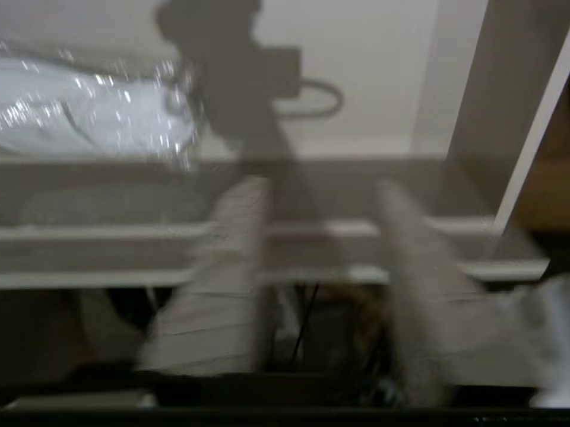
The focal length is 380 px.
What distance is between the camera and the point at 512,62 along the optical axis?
34.7cm

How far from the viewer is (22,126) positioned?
44.0cm

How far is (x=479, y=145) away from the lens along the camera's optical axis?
414 mm

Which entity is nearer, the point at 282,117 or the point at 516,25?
the point at 516,25

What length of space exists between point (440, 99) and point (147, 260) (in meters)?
0.379

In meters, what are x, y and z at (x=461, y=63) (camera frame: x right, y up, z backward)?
(0.202, 0.172, -0.436)

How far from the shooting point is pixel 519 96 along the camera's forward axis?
33.4 centimetres

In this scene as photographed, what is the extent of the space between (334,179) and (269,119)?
0.365ft

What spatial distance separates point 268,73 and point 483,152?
254 mm

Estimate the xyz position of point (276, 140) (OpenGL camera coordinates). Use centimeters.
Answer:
(-1.1, 9.4, -49.4)

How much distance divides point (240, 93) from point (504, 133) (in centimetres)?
28.9

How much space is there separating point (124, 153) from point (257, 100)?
177 mm

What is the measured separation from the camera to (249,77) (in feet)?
1.473

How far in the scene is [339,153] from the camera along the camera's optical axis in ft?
1.648

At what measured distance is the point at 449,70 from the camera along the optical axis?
1.447 ft

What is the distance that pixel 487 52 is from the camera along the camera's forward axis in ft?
1.306

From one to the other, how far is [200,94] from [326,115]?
0.508 ft

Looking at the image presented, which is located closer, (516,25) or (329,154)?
(516,25)

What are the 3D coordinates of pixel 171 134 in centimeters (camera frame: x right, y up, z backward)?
(-13.6, 9.5, -46.1)

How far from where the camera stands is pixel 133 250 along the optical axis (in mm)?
360
